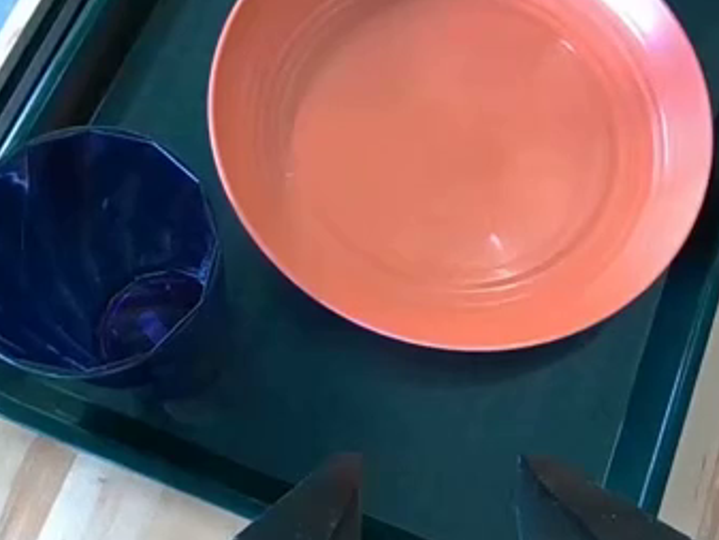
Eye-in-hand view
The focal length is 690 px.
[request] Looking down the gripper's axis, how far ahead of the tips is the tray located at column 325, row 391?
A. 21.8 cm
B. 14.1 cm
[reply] A
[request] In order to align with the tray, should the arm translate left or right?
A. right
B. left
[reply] B
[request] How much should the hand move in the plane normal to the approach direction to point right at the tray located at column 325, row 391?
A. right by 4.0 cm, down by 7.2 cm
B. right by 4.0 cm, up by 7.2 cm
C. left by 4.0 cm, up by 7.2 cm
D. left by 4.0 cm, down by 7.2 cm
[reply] D
